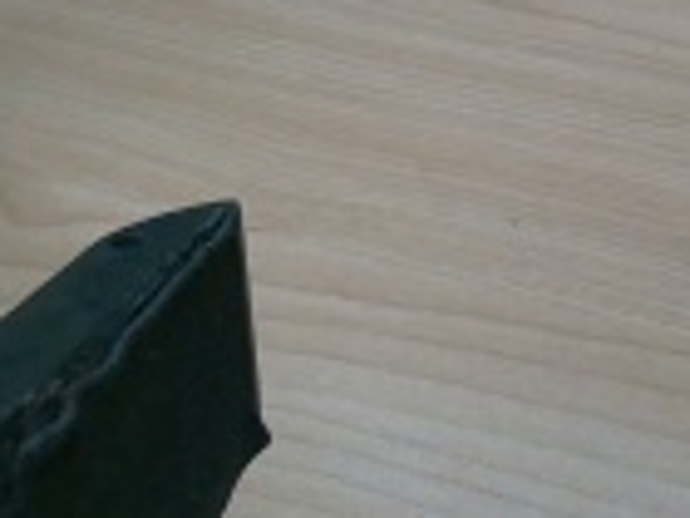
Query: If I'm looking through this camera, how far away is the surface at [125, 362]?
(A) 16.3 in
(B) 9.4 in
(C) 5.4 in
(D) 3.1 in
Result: (D)
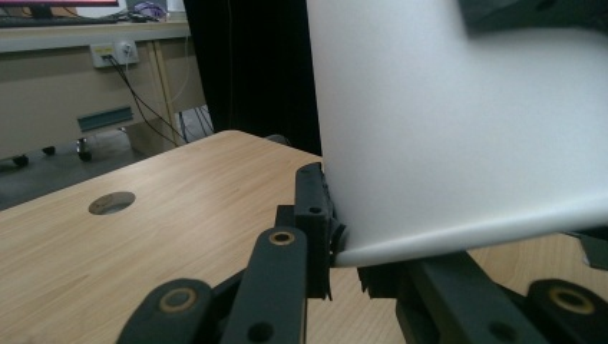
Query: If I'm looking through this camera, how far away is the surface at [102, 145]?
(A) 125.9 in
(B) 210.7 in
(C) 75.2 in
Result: (C)
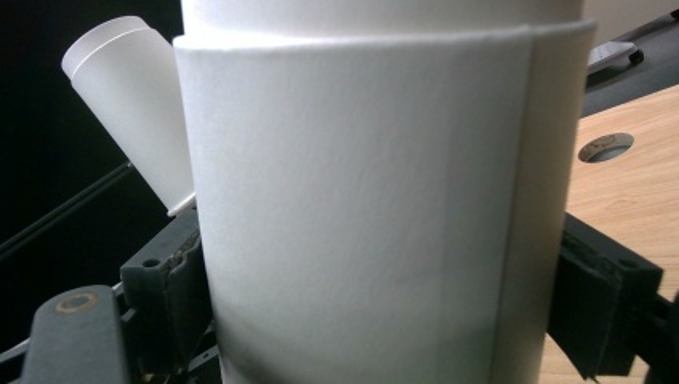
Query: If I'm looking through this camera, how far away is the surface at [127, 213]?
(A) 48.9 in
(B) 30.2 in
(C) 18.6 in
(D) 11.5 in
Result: (A)
